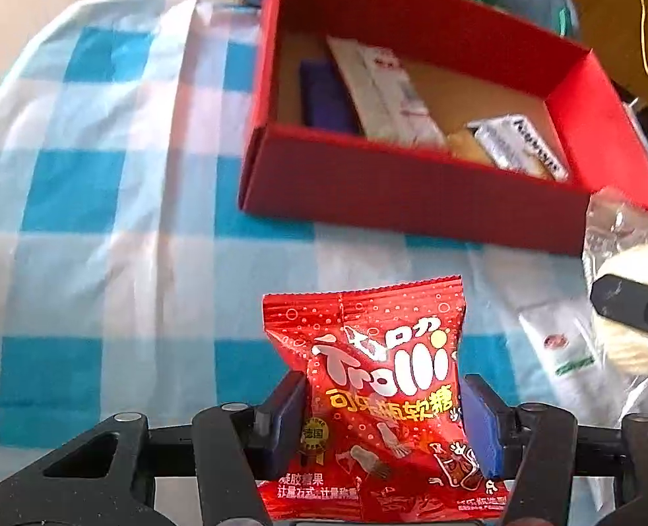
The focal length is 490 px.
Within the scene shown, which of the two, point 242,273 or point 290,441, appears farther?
point 242,273

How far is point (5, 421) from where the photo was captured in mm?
188

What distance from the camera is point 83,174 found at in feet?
0.830

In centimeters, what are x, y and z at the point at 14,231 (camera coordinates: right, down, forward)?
(-16.8, -1.8, 22.8)

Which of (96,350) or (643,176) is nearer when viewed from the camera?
(96,350)

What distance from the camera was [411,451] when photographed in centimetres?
13.5

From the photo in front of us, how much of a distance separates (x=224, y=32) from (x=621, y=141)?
31.6 centimetres

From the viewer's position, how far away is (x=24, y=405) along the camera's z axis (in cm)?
19.4

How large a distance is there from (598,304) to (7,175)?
0.308 m

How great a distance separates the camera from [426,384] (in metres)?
0.142

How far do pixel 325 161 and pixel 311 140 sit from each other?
1.7 cm

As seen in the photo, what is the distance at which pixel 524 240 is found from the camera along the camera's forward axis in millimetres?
304

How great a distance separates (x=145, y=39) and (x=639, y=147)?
14.61 inches

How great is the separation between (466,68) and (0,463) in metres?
0.427

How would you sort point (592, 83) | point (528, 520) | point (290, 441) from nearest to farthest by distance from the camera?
point (528, 520) → point (290, 441) → point (592, 83)

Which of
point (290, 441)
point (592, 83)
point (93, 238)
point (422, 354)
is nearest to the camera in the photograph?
point (290, 441)

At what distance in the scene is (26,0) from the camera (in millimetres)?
641

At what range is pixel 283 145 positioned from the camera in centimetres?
21.9

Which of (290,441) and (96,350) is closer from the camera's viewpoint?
(290,441)

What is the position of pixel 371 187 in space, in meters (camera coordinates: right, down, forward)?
(0.024, -0.039, 0.250)

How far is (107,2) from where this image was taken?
12.20 inches

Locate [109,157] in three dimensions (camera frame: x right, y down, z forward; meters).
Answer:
(-0.125, -0.060, 0.261)

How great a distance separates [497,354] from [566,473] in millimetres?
213
